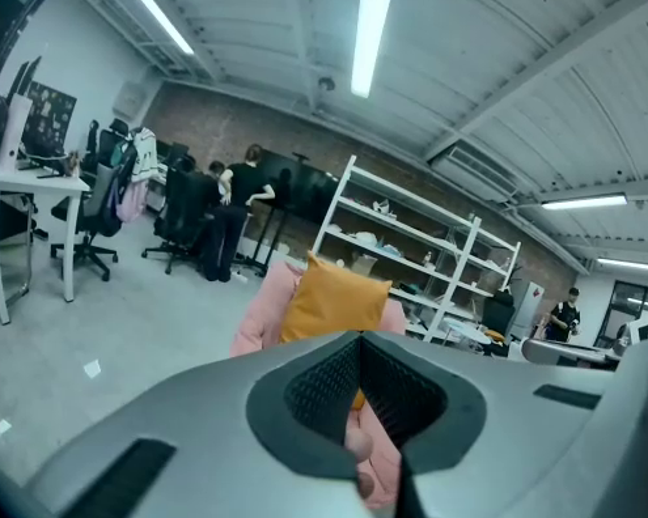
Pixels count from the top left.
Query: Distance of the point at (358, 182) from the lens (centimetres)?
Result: 276.8 cm
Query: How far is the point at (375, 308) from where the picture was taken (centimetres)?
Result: 70.6 cm
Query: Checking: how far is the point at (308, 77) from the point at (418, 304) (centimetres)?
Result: 373.7 cm
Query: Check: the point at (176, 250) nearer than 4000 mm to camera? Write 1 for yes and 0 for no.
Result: 1
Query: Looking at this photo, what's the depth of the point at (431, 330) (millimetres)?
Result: 2537 mm
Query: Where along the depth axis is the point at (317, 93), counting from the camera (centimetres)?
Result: 232.9 cm
